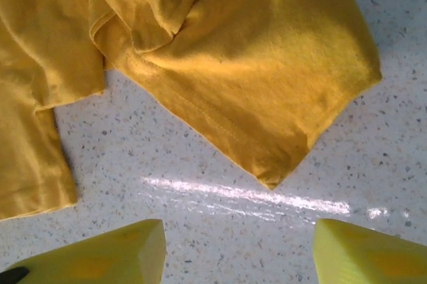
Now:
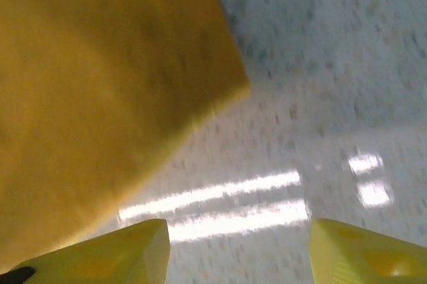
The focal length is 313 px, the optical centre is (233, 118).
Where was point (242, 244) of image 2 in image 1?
out of view
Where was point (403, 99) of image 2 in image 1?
out of view
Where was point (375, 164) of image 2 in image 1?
out of view
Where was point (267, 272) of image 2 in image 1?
out of view
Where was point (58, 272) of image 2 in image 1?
on the gripper
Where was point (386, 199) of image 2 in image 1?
out of view
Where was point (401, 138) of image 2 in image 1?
out of view
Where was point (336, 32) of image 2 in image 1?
out of view
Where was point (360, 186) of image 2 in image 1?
out of view
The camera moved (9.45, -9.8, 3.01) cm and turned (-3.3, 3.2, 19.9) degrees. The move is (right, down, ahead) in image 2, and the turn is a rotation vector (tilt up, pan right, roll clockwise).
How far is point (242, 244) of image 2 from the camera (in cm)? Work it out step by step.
In image 1: out of view, so can't triangulate
Estimated depth ~ 13.9 cm
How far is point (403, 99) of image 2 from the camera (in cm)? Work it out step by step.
In image 1: out of view, so can't triangulate
Estimated depth ~ 11.0 cm
